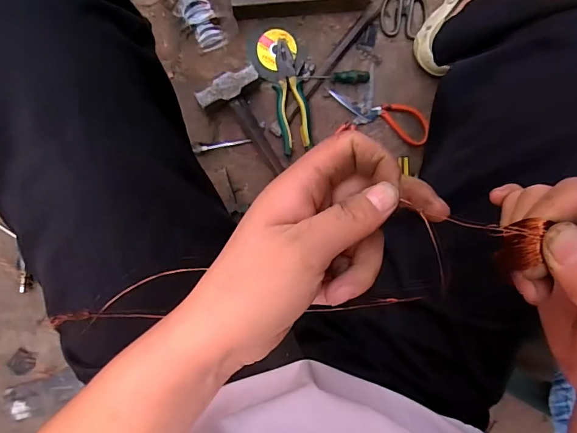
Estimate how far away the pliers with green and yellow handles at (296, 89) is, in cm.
68.2
